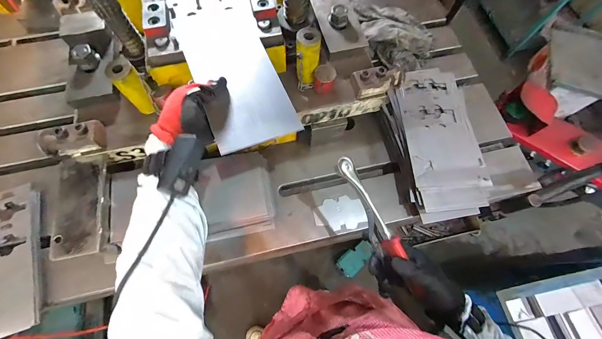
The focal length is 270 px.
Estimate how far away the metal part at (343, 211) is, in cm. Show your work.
Endpoints: (313, 214), (365, 214)
Real size ≈ 10.9 cm
Apparent size = 365 - 313 = 52 px
Depth = focal length × real size / apparent size = 270 × 10.9 / 52 = 56.6 cm
